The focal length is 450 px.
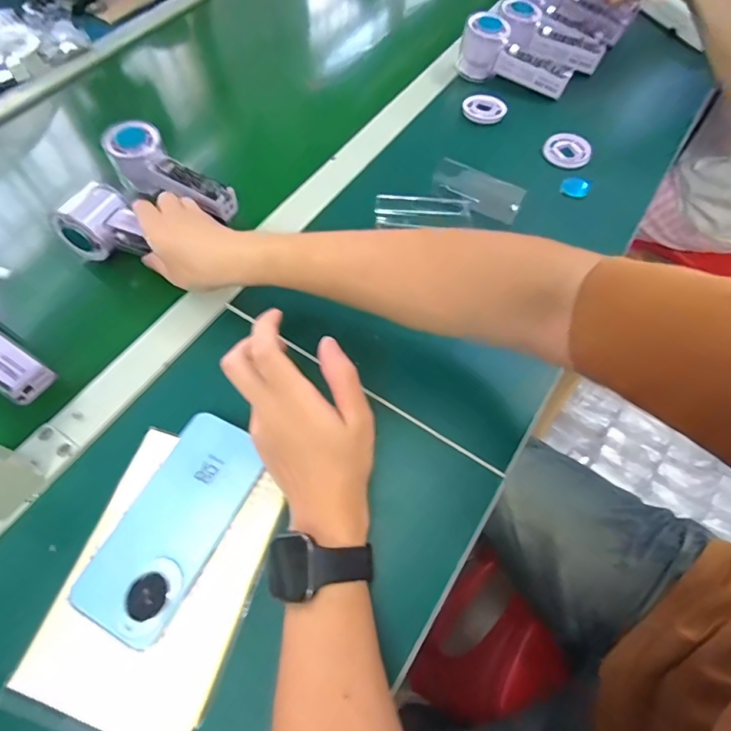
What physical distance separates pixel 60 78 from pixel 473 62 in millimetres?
587

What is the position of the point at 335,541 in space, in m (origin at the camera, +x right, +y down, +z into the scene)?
(-0.019, 0.113, 0.288)

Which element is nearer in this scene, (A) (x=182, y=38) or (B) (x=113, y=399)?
(B) (x=113, y=399)

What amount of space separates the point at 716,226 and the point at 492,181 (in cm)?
55.5

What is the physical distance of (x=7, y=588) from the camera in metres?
0.349

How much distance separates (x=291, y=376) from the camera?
0.934 feet

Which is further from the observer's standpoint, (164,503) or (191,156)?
(191,156)

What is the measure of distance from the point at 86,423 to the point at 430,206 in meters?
0.385

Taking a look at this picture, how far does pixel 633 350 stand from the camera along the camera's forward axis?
25.2cm

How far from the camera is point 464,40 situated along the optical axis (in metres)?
0.582

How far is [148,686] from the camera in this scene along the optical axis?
0.304 m

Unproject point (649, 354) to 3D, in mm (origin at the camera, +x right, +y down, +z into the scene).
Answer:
(154, -6, 246)

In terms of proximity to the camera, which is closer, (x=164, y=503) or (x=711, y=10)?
(x=164, y=503)

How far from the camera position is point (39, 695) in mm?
294

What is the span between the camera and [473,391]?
455mm

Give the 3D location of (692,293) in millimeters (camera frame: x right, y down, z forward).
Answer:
(171, -38, 238)

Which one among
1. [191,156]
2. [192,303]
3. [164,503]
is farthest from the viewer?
[191,156]

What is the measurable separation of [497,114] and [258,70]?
208.3cm

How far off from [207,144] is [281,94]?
0.457 metres

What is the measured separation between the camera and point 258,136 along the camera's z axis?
7.840 ft

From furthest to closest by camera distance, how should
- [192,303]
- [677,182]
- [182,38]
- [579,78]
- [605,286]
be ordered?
[182,38], [677,182], [579,78], [192,303], [605,286]

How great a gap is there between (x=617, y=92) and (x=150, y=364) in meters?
0.718

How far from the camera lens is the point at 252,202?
8.437 ft
